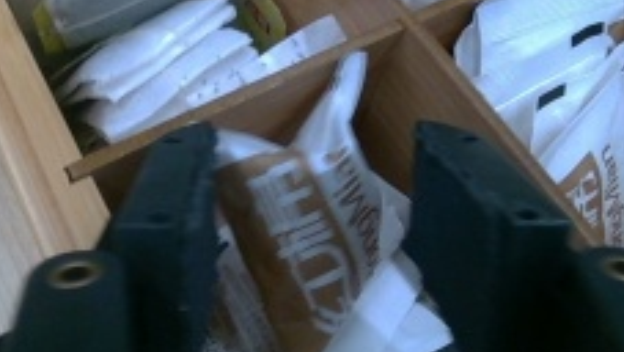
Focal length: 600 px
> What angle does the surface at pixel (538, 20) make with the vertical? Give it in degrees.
72
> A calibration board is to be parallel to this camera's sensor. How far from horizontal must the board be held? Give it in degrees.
25
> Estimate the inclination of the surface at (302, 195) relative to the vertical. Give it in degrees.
49
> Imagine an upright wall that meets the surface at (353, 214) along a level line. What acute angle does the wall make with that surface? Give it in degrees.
40
